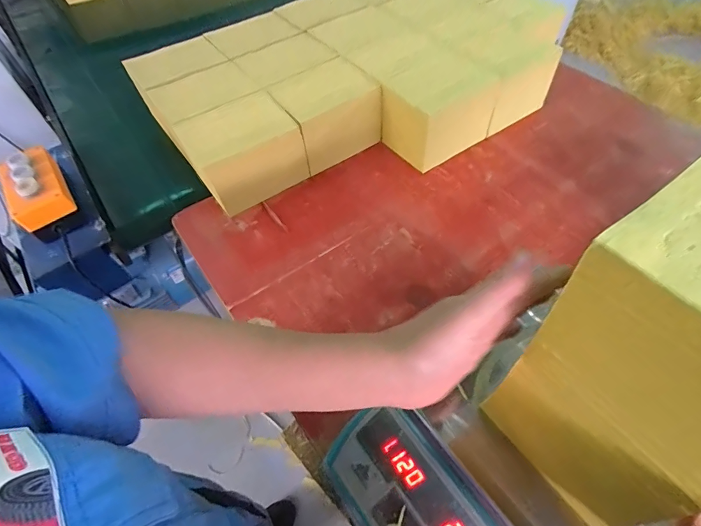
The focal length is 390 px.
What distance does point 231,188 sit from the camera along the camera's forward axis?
61.5cm

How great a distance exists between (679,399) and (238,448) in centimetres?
123.2

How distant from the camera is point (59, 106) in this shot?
2.776 ft

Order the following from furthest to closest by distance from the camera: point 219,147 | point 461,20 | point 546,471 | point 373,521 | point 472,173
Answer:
point 461,20 > point 472,173 > point 219,147 > point 373,521 > point 546,471

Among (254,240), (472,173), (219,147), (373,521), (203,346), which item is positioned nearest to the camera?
(203,346)

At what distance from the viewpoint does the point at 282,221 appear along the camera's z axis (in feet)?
2.070

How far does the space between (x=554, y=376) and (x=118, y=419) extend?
0.945 ft

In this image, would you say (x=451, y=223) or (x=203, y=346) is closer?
(x=203, y=346)

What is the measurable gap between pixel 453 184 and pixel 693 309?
0.535 metres

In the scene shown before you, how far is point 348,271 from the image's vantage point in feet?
1.887

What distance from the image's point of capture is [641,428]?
0.216m

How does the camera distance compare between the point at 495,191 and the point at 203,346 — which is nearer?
the point at 203,346

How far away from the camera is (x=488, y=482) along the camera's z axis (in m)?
0.372

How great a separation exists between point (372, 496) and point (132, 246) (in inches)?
21.87

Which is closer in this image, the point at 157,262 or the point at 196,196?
the point at 196,196

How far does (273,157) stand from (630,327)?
0.528m

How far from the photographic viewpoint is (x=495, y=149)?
2.368ft

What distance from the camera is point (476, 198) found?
2.119 ft

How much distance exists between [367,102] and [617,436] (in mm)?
583

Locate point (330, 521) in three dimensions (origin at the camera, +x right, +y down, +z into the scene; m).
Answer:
(-0.056, 0.720, 1.080)

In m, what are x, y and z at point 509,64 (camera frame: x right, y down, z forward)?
(0.291, -0.365, 0.711)

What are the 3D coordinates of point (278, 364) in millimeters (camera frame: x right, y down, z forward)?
(-51, 72, 275)

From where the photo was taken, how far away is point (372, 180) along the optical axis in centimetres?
67.6
